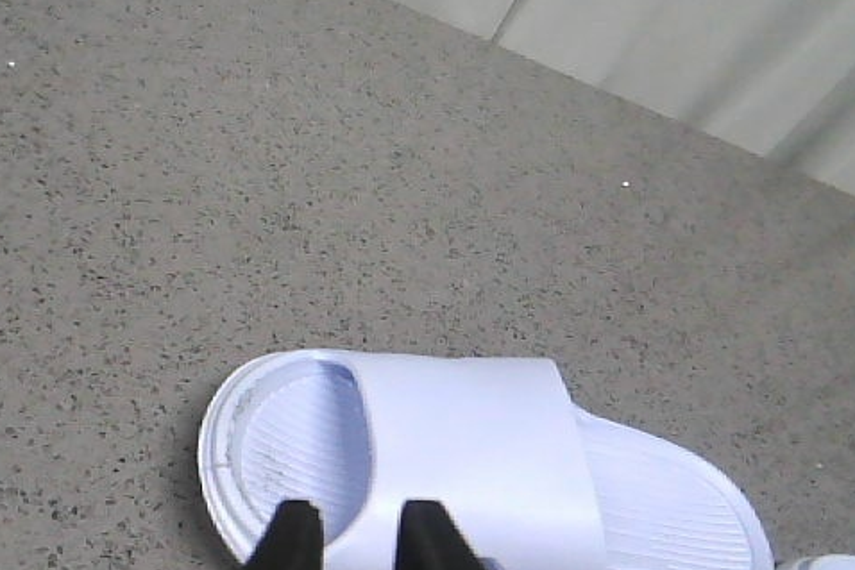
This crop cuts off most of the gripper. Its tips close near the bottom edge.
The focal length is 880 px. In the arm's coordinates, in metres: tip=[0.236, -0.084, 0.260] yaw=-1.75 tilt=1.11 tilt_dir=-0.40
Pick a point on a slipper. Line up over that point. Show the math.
Slipper: pixel (639, 544)
Spot straight below the gripper: below the picture
Gap right in the picture ≈ 0.174 m
Gap up in the picture ≈ 0.096 m
Picture right, in the arm's axes = (cos(yaw), sin(yaw)) = (cos(-1.75), sin(-1.75)) = (-0.178, -0.984)
Picture up, in the arm's axes = (-sin(yaw), cos(yaw)) = (0.984, -0.178)
Move = gap right · picture right + gap up · picture up = 0.174 · (-0.178, -0.984) + 0.096 · (0.984, -0.178) = (0.063, -0.188) m
New position = tip + move = (0.236, -0.084) + (0.063, -0.188) = (0.299, -0.272) m
Distance to move = √(0.063² + (-0.188)²) = 0.198 m
Lined up before the move (within 0.02 m)? 0.198 ≥ 0.02, so no
